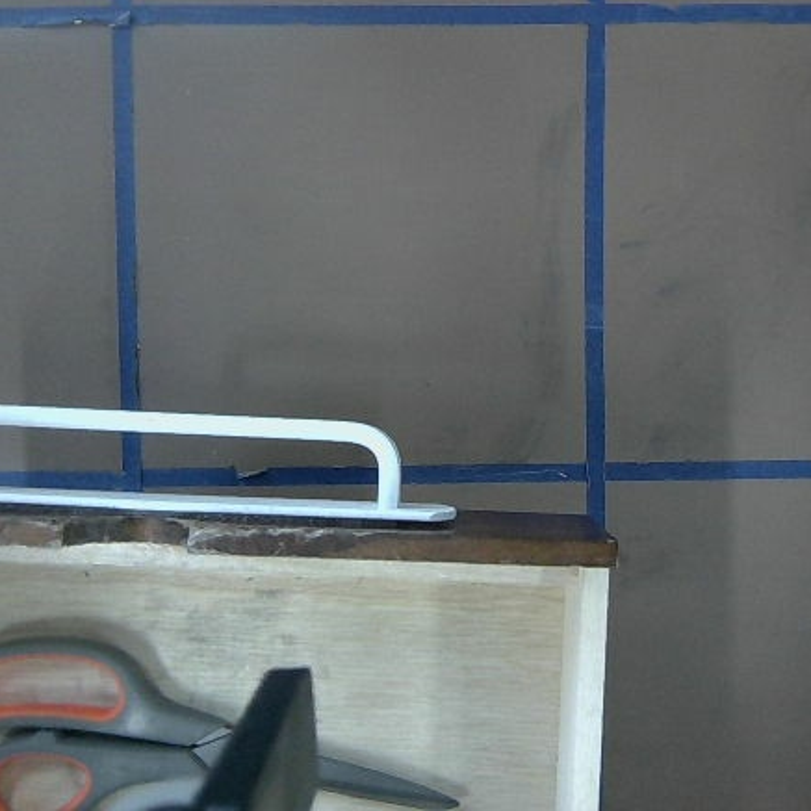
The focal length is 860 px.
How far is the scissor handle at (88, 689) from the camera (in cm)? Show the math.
Real size ~ 3.4 cm
Opposite edges: (85, 729), (93, 641)
Size in pixels = sqrt((93 - 85)**2 + (729 - 641)**2) = 88 px
Depth = focal length * real size / size in pixels = 860 * 3.4 / 88 = 33.2 cm
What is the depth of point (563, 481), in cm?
46.3
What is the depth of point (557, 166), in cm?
45.3
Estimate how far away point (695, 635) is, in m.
0.469
